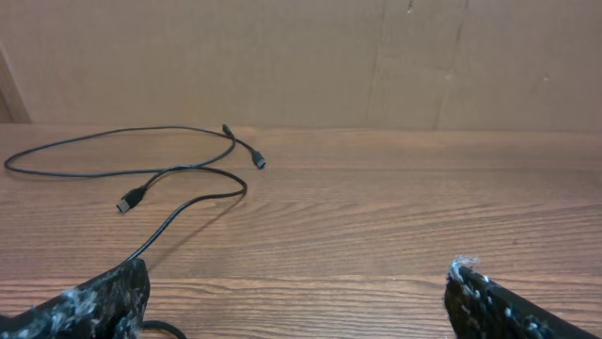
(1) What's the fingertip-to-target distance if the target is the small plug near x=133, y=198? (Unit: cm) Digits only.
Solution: 36.1
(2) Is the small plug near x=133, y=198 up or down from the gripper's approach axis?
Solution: down
